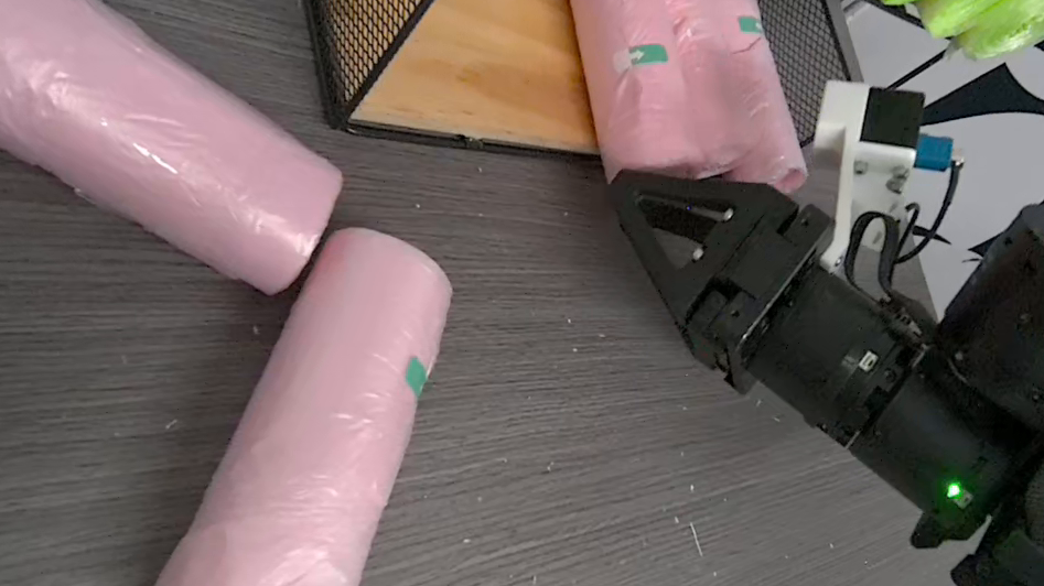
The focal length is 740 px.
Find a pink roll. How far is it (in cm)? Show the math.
Location: (313, 442)
Edge pixels: (239, 420), (396, 474)
Apparent span = sqrt((396 - 239)**2 + (474 - 420)**2) = 166 px
Real span ~ 5.2 cm
Distance from the camera = focal length * real span / apparent span = 740 * 5.2 / 166 = 23.2 cm
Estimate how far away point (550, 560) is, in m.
0.327
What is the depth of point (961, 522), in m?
0.292
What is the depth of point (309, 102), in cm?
31.3
